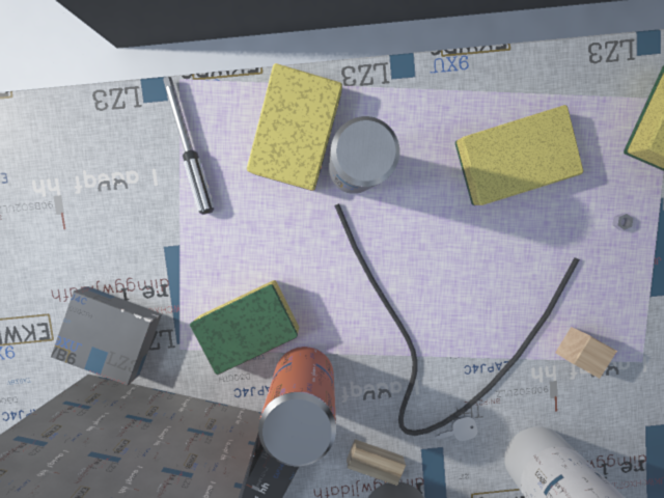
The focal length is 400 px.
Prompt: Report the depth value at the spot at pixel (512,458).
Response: 45.3 centimetres.

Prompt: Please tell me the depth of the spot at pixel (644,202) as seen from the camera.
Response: 44.3 centimetres.

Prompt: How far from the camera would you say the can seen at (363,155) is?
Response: 30.1 centimetres.

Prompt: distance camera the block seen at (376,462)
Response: 44.8 centimetres.

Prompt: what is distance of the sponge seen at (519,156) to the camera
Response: 41.1 centimetres.

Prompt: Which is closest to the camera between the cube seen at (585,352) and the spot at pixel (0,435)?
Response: The spot at pixel (0,435).

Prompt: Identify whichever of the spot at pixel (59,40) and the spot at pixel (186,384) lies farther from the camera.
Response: The spot at pixel (59,40).

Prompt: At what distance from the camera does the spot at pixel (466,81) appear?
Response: 42.8 centimetres.

